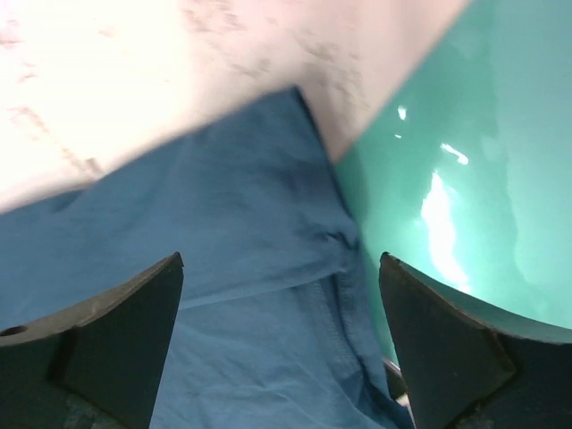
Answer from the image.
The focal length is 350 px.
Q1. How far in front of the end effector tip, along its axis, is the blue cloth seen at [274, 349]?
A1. 1.9 cm

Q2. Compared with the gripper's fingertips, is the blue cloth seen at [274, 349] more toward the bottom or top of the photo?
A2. bottom

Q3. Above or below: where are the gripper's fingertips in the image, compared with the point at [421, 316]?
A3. above

